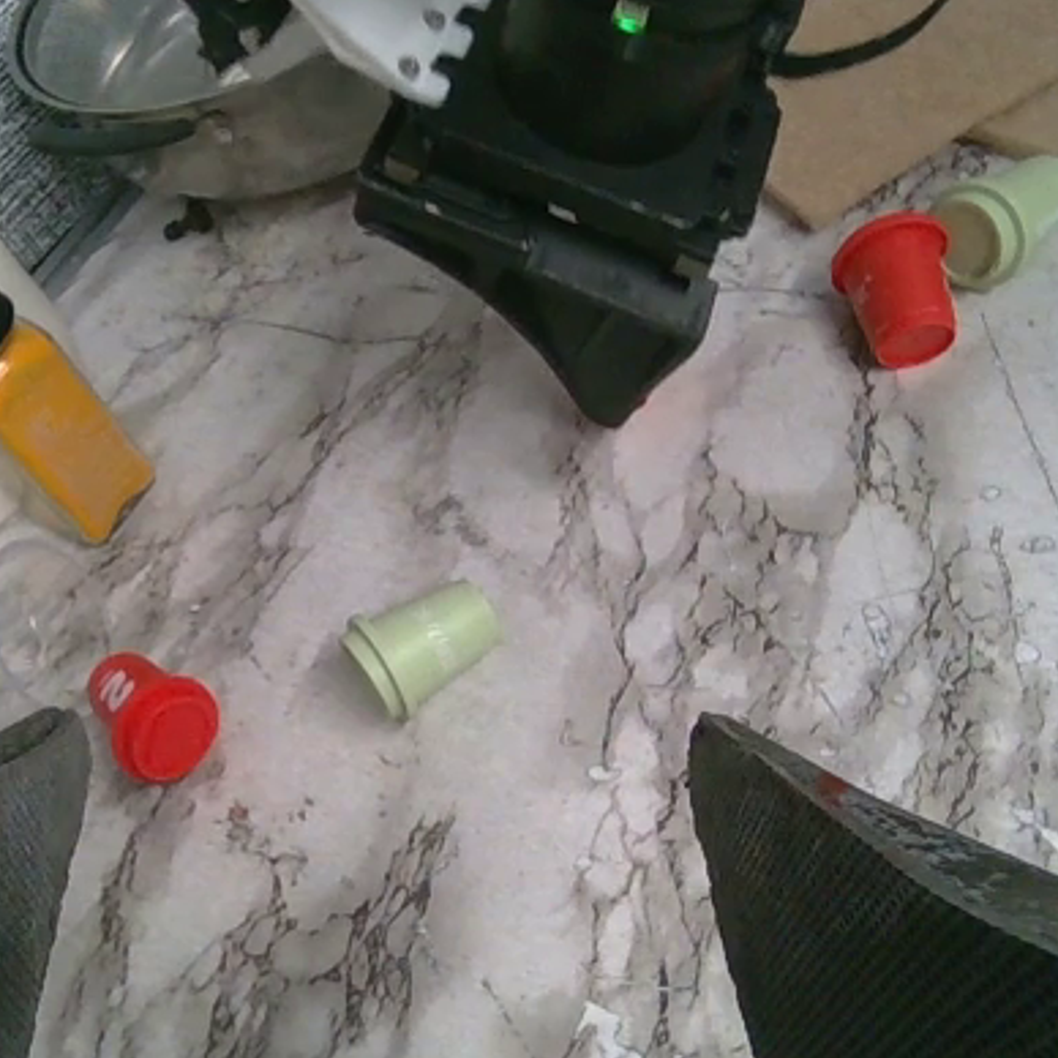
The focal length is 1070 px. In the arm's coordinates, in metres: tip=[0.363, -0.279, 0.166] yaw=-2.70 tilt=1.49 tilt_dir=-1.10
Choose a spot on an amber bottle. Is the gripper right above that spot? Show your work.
Amber bottle: at (23, 402)
Going straight down, the gripper lands at: (567, 1014)
Gap right in the picture ≈ -0.158 m
Gap up in the picture ≈ 0.200 m
Picture right, in the arm's axes = (cos(yaw), sin(yaw)) = (cos(-2.70), sin(-2.70)) = (-0.904, -0.427)
Picture up, in the arm's axes = (-sin(yaw), cos(yaw)) = (0.427, -0.904)
Move = gap right × picture right + gap up × picture up = -0.158 × (-0.904, -0.427) + 0.200 × (0.427, -0.904) = (0.228, -0.113) m
Goal = tip + move = (0.363, -0.279) + (0.228, -0.113) = (0.591, -0.392) m
Distance to move = √(0.228² + (-0.113)²) = 0.254 m
Lined up (within 0.02 m)? 0.254 ≥ 0.02, so no
